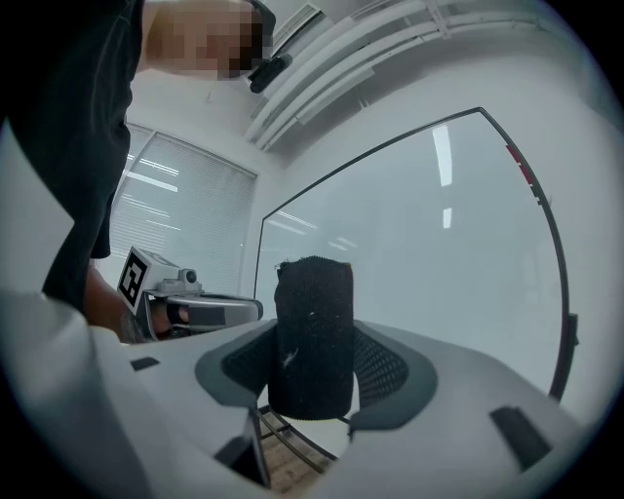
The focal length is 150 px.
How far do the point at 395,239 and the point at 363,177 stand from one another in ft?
0.83

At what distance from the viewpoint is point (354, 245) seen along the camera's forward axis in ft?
1.49

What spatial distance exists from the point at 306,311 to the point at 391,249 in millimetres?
349

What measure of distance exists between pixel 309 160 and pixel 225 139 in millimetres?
919

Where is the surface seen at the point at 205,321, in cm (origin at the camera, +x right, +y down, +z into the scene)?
(-11.7, 7.9, 12.9)

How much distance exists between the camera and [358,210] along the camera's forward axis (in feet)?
1.53

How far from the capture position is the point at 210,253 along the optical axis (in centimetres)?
105.2

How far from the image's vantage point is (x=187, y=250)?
36.78 inches

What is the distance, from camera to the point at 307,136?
4.937ft

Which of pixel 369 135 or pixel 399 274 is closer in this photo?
pixel 399 274

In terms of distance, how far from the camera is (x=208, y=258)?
103.7 centimetres

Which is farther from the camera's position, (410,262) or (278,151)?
(278,151)

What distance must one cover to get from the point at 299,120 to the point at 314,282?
170.8 cm

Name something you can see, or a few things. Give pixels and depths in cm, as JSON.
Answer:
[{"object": "whiteboard", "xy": [429, 254], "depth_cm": 29.6}, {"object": "eraser", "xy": [313, 335], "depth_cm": 9.0}]

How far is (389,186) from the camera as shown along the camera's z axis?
40.1cm

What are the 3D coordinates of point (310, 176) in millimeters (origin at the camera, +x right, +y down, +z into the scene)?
(-24, -656, 1274)

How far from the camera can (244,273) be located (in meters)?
1.22

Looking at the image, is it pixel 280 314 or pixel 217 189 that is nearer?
pixel 280 314
